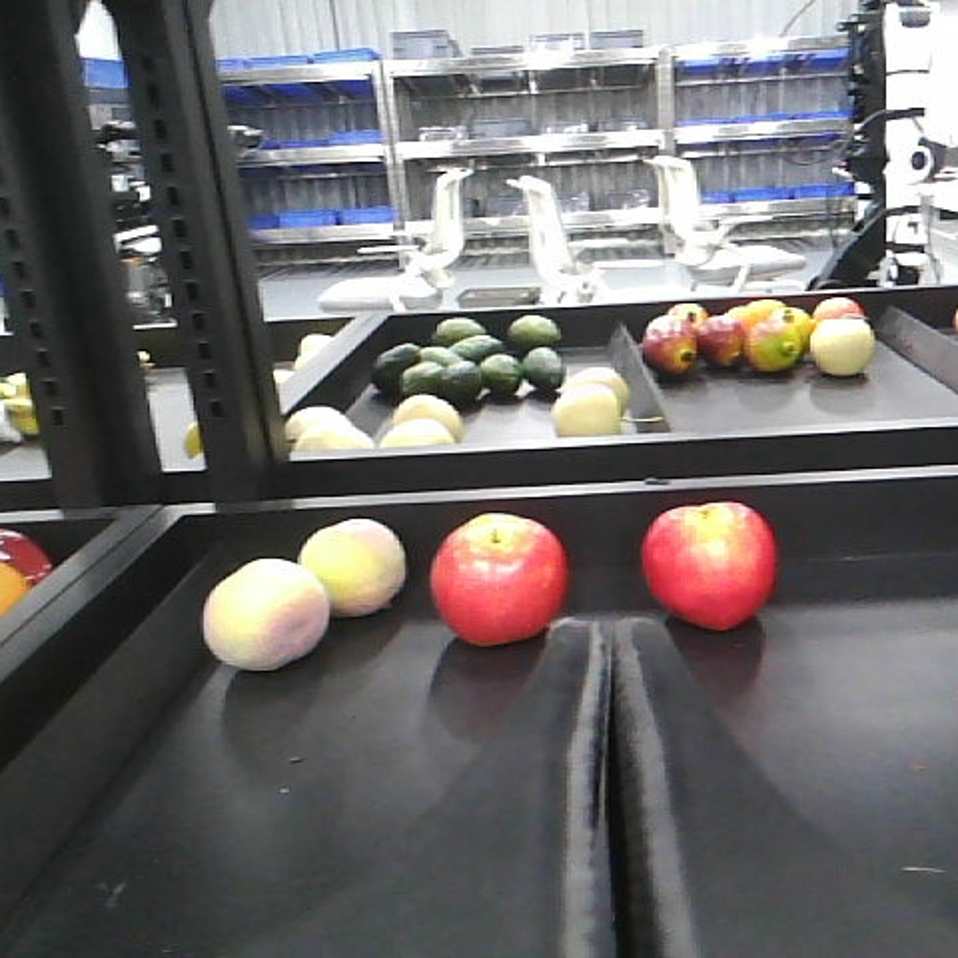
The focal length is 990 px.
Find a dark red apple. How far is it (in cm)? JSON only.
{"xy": [711, 557], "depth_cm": 69.0}
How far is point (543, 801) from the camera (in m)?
0.078
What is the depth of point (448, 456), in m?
0.909
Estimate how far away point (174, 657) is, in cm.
71.8
